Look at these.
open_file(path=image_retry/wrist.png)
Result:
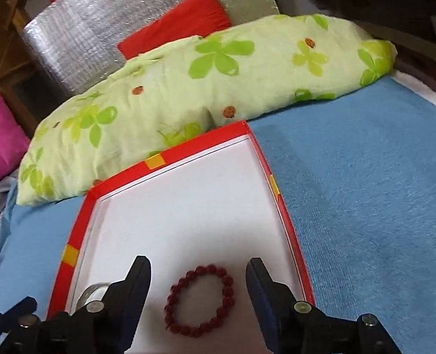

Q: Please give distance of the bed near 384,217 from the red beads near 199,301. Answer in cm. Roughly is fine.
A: 18 cm.
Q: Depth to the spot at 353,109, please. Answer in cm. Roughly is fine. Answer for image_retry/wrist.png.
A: 30 cm.
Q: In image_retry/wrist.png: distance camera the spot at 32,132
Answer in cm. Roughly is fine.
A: 74 cm.
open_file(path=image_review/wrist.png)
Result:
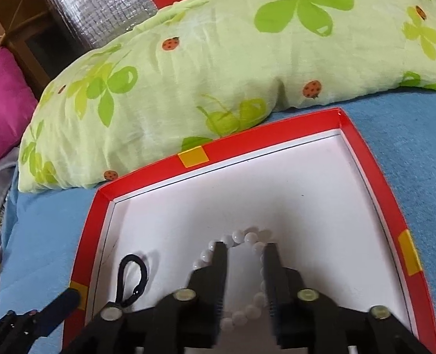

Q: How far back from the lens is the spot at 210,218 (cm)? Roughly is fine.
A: 19 cm.
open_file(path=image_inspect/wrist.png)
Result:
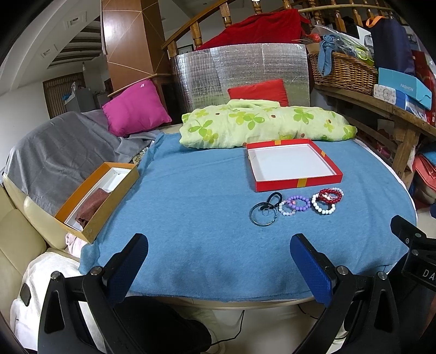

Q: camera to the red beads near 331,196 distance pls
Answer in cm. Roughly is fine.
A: 36 cm.
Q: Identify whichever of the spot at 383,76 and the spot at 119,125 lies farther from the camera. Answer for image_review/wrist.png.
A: The spot at 119,125.
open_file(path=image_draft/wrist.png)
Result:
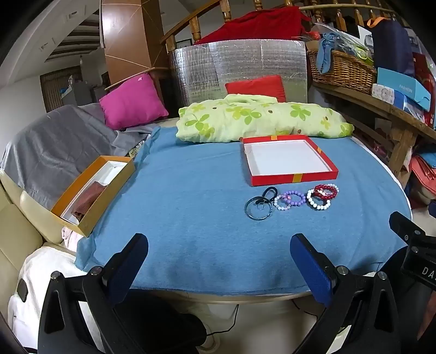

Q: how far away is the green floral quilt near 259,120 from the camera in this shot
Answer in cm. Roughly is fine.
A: 63 cm.
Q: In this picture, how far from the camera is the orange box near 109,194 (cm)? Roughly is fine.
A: 48 cm.
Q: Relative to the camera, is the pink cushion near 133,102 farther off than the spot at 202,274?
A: Yes.
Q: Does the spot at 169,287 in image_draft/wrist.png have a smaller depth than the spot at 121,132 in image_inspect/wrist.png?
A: Yes.
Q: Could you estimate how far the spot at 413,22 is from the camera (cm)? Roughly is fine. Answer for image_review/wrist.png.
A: 15 cm.
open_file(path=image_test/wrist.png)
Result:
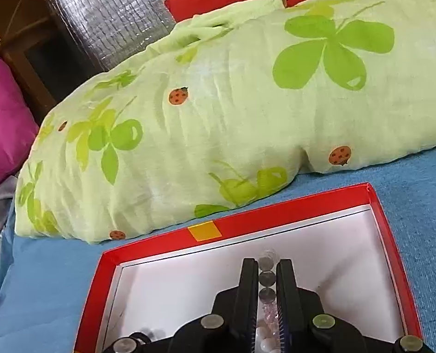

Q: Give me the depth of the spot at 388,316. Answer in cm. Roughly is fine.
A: 13 cm.
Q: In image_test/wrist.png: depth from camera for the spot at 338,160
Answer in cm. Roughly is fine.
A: 21 cm.
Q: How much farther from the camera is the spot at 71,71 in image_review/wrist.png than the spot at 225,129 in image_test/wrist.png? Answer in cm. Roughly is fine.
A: 15 cm.
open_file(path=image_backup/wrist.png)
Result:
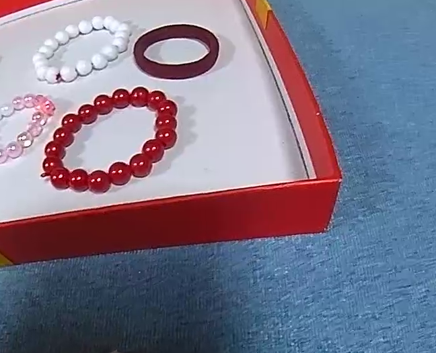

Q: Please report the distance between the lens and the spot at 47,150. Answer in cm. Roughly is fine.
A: 18 cm.
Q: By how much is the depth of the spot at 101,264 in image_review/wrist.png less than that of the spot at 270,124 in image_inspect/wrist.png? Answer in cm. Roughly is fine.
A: 41 cm.
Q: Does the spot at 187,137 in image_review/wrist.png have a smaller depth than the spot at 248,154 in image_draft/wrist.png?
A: Yes.
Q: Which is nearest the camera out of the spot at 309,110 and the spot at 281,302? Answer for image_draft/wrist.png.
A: The spot at 281,302.
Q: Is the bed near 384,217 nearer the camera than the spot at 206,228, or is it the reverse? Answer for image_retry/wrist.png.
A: The bed near 384,217.
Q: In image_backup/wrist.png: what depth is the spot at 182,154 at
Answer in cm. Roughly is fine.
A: 18 cm.
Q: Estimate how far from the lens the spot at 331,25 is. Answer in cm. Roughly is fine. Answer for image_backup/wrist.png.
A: 27 cm.
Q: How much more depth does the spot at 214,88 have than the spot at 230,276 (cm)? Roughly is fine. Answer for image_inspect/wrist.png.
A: 81 cm.
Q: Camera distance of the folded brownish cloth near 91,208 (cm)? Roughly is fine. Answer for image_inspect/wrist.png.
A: 43 cm.
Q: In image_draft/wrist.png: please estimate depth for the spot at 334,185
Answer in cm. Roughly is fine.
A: 38 cm.
